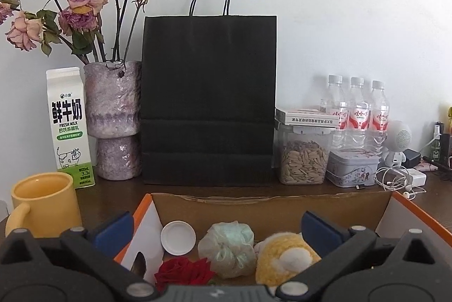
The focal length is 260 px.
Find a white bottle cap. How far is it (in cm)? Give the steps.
Location: (178, 236)
Edge pixels: (160, 238), (196, 238)
Span in pixels = 196 − 160 = 36 px
Physical span ≈ 4.2 cm
Depth = focal length × physical span ÷ span in pixels = 260 × 4.2 ÷ 36 = 30.3 cm
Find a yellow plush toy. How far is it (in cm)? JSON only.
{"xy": [285, 259], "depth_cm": 17.9}
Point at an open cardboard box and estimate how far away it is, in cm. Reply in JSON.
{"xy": [265, 207], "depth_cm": 30.3}
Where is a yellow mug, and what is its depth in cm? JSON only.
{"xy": [43, 203], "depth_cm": 26.0}
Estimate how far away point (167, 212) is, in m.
0.31
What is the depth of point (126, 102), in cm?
47.6
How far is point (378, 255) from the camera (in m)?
0.08
